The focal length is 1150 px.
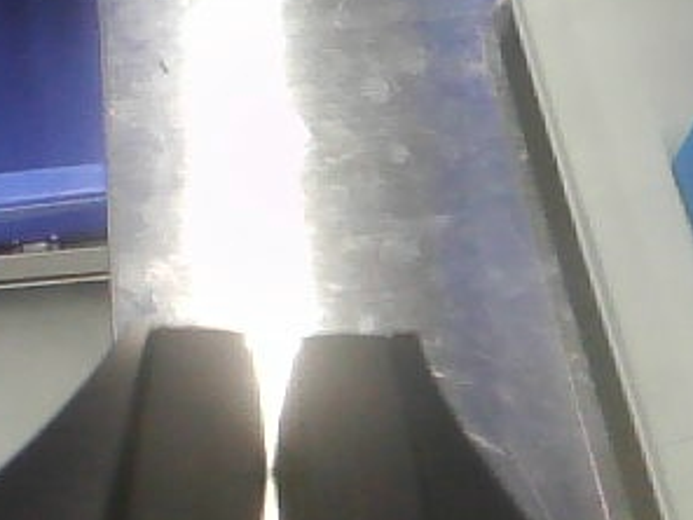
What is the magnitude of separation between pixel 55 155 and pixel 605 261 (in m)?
0.691

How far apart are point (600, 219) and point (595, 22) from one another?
0.071 m

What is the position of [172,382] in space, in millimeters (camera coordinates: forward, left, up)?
(109, 16, -12)

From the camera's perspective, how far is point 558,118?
361 mm

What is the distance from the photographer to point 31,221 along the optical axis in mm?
868

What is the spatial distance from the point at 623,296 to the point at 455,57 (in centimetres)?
9.2

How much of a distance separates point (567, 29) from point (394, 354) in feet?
0.913

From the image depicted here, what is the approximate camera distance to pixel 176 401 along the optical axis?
10.6 cm

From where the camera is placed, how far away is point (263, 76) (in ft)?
1.198

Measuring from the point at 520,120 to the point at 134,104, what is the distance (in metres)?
0.121

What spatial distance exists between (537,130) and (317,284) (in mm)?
84

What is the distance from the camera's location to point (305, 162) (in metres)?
0.354

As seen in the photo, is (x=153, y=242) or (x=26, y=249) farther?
(x=26, y=249)

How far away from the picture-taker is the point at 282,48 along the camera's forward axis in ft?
1.213

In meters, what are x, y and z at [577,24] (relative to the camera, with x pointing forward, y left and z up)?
(0.377, -0.075, 0.076)

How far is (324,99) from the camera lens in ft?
1.192

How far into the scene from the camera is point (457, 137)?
0.361 metres

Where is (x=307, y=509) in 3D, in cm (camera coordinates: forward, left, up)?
(9.2, 0.3, -1.9)

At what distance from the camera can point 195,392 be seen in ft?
0.353
